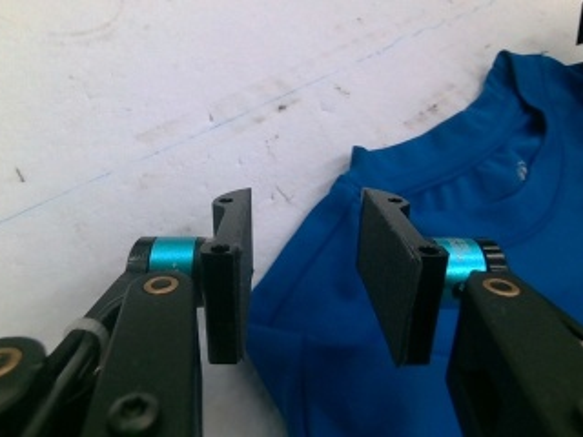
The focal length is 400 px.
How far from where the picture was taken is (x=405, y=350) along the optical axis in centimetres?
8.1

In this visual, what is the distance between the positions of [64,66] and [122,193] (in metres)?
0.059

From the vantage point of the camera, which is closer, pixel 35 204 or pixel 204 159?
pixel 35 204

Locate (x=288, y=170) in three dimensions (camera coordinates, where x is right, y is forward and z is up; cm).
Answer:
(-0.1, 14.7, 1.8)

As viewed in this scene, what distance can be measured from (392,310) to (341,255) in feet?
0.114

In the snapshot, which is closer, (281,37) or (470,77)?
(281,37)

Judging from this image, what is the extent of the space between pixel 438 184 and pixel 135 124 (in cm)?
11.7

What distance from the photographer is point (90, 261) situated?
111 mm

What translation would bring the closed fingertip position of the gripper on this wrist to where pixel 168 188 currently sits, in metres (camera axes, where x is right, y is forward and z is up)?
(-0.045, 0.017, 0.012)

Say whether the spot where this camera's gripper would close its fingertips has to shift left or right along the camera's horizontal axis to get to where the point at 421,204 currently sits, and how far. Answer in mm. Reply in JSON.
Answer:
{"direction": "right", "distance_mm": 45}

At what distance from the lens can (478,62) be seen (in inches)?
8.68

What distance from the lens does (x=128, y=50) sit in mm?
153

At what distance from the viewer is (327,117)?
166 mm

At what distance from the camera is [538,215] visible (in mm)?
169

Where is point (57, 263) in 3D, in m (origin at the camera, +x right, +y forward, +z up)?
(-0.066, 0.108, -0.013)

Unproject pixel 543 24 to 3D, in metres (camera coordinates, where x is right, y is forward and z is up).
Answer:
(0.166, 0.267, 0.128)

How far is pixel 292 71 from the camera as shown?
0.570 ft

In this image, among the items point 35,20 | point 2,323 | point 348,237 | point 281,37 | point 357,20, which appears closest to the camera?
point 2,323

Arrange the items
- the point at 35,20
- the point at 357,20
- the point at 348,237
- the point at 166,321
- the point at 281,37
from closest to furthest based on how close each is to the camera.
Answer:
1. the point at 166,321
2. the point at 348,237
3. the point at 35,20
4. the point at 281,37
5. the point at 357,20

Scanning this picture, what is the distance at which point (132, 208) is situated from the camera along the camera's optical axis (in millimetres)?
122

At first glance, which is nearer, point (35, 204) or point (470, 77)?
point (35, 204)

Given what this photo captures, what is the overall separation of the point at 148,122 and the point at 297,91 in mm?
64

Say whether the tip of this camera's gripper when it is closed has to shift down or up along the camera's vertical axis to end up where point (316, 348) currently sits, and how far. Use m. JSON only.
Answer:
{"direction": "down", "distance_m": 0.030}

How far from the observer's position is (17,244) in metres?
0.107

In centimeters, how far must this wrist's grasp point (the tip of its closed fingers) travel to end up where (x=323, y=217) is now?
1.7

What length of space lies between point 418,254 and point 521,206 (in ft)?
0.383
